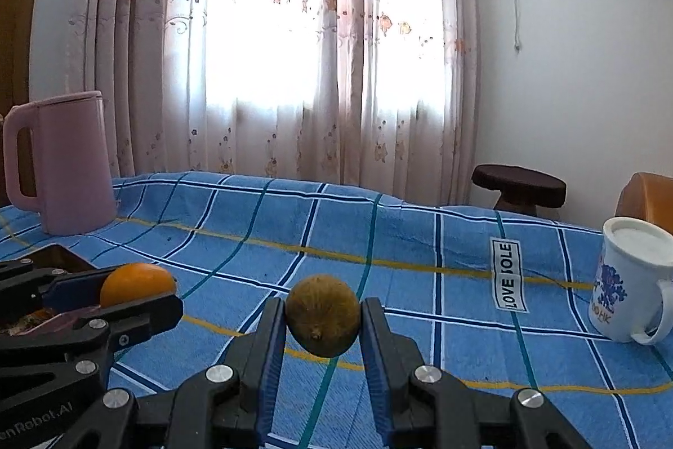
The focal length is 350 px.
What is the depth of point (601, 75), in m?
1.52
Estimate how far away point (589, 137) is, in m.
1.68
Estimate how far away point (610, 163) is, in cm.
160.6
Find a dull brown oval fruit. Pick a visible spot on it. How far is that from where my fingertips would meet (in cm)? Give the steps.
Where the fingertips would meet: at (322, 313), depth ≈ 12.9 cm
Dull brown oval fruit: at (322, 322), depth ≈ 10.7 cm
Forward = object depth - fingertip depth = 10.7 - 12.9 = -2.2 cm
Right of the fingertips ≈ 0.0 cm
Down from the fingertips ≈ -0.3 cm
Distance = √(forward² + right² + down²) = √((-2.2)² + 0.0² + (-0.3)²) = 2.2 cm
